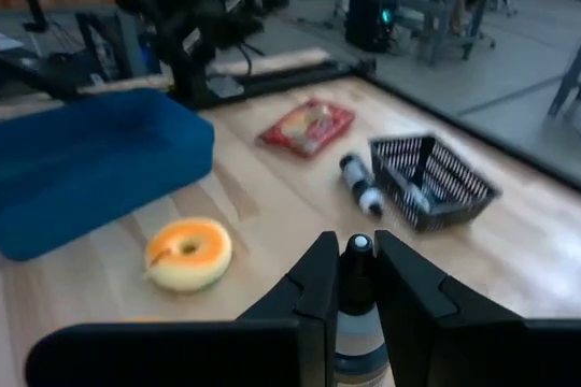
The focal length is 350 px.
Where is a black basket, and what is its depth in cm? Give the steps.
Location: (435, 187)
Edges: (385, 138), (467, 220)
Span in the image = sqrt((467 - 385)**2 + (220 - 138)**2) = 116 px
True span ~ 15.8 cm
Depth = focal length * true span / span in the image = 350 * 15.8 / 116 = 47.7 cm
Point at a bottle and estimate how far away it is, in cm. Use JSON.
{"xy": [358, 178], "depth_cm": 45.2}
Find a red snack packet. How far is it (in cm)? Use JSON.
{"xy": [317, 122], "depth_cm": 58.9}
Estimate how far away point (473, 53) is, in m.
3.836
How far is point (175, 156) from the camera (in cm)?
41.6
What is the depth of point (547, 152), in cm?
233.0
